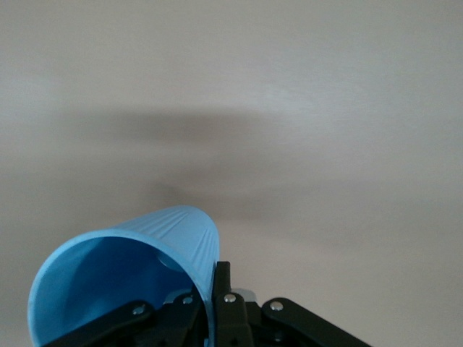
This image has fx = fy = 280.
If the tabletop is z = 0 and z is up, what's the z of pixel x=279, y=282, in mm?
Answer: About 0 mm
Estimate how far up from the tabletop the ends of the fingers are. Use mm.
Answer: About 145 mm
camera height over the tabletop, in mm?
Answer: About 290 mm
